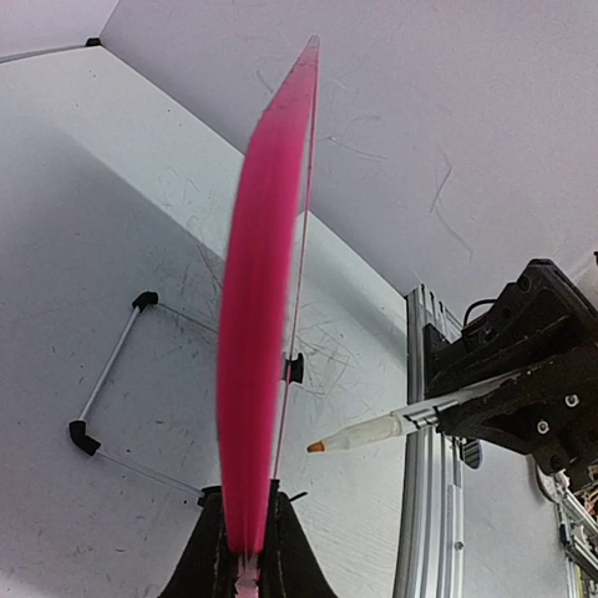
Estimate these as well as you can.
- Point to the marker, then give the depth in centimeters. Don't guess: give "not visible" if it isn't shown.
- x=361, y=435, 13.8 centimetres
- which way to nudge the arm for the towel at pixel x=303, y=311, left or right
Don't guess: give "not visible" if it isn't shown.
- not visible
